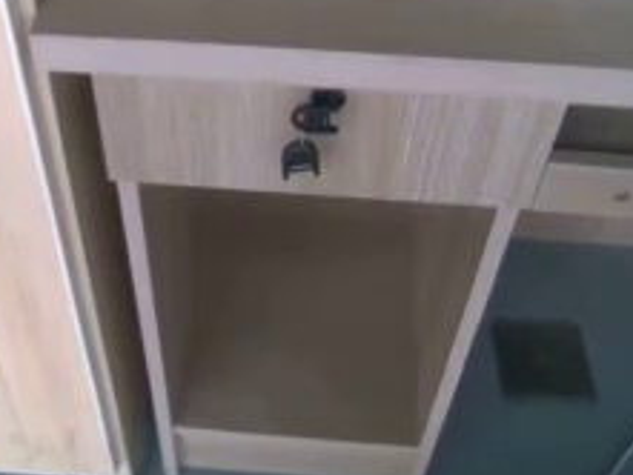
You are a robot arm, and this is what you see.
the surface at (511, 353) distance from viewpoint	110.7 cm
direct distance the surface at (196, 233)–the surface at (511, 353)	38.5 cm
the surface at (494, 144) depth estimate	56.9 cm
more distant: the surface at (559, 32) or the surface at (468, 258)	the surface at (468, 258)
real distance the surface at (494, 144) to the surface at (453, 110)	4.0 cm
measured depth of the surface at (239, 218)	105.3 cm
